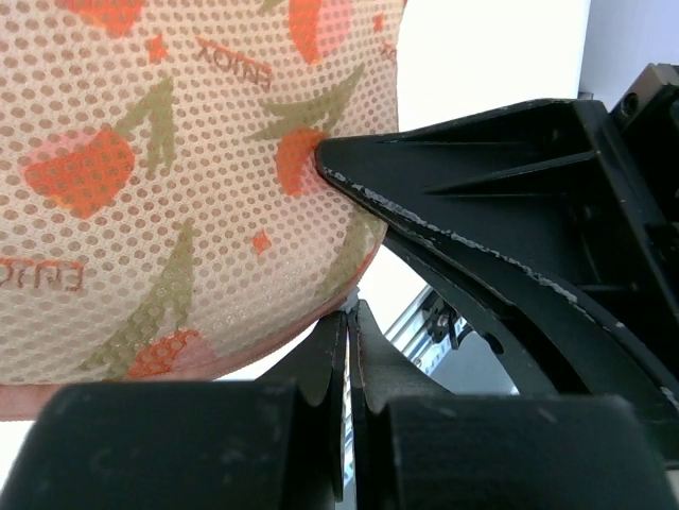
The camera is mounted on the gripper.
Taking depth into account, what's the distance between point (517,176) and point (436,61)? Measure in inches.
8 in.

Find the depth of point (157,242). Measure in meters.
0.10 m.

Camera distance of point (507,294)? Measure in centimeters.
11 cm.

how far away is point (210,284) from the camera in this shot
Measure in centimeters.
11 cm.

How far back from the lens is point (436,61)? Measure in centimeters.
29 cm.

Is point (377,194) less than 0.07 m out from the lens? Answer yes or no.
No.

